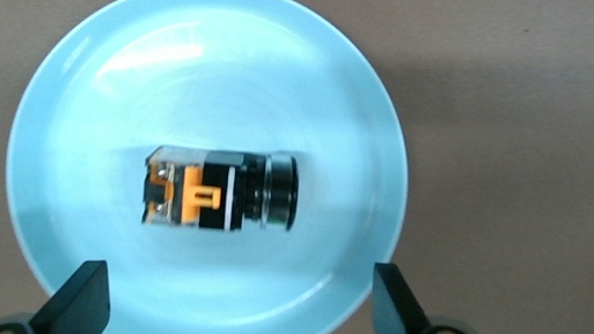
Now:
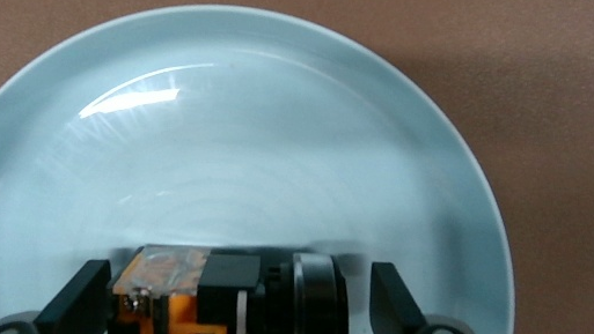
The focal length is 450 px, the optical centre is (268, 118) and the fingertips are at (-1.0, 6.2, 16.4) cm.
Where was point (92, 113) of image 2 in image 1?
[131, 51]
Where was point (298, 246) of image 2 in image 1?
[269, 152]
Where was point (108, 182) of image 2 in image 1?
[140, 99]
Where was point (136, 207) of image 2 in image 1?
[159, 118]
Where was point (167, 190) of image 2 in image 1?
[182, 108]
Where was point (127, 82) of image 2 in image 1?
[159, 30]
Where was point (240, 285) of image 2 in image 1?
[231, 163]
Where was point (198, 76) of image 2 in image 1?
[209, 30]
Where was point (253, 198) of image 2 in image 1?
[241, 118]
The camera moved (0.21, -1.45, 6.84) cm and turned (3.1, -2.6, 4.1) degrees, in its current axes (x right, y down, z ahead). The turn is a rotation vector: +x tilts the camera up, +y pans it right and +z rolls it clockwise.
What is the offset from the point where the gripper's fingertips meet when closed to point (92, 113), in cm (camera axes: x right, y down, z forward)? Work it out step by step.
In image 1: (131, 51)
Lens distortion: small
Without the rotation = (131, 51) rotated by (-3.1, 2.6, -4.1) degrees = (150, 85)
Shift in x = 150 - 92 = 58 px
Pixels from centre = 150 - 268 = -118 px
Depth = (focal length * move right - pixels from centre * move ahead) / shift = (450 * 0.21 - (-118) * 6.84) / 58 = (94.5 - (-807.12)) / 58 = 901.62 / 58 = 15.5 cm
Right of the camera = (x - centre x) * depth / focal length = (92 - 268) * 15.5 / 450 = -6.1 cm
Down from the camera = (y - centre y) * depth / focal length = (113 - 118) * 15.5 / 450 = -0.2 cm
Offset = (right, down, depth) - fingertips = (-6.1, -0.2, 15.5) - (-1.0, 6.2, 16.4) = (-5.1, -6.4, -0.9) cm
Between the fingers? no
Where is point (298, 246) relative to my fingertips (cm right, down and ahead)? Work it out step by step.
In image 1: (269, 152)
Lens distortion: small
Without the rotation = (269, 152) rotated by (-3.1, 2.6, -4.1) degrees = (293, 176)
Shift in y = 176 - 246 = -70 px
Pixels from centre = 176 - 118 = 58 px
Depth = (focal length * move down - pixels from centre * move ahead) / shift = (450 * (-1.45) - 58 * 6.84) / (-70) = (-652.5 - 396.72) / (-70) = -1049.22 / (-70) = 15.0 cm
Right of the camera = (x - centre x) * depth / focal length = (298 - 268) * 15.0 / 450 = 1.0 cm
Down from the camera = (y - centre y) * depth / focal length = (246 - 118) * 15.0 / 450 = 4.3 cm
Offset = (right, down, depth) - fingertips = (1.0, 4.3, 15.0) - (-1.0, 6.2, 16.4) = (2.0, -1.9, -1.4) cm
Between the fingers? no
